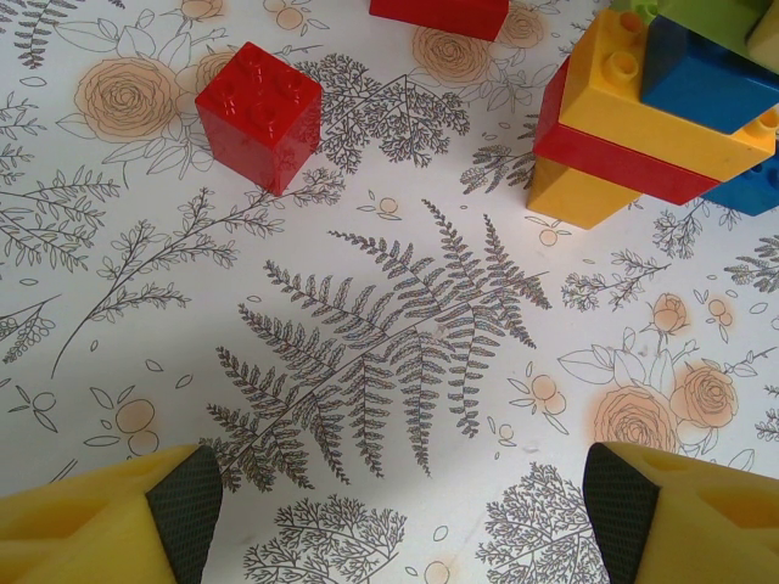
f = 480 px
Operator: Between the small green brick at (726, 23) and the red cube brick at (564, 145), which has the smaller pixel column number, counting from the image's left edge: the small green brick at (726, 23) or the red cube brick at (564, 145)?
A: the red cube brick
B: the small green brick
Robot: A
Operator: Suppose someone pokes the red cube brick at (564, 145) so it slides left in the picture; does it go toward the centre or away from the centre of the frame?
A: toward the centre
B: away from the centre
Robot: A
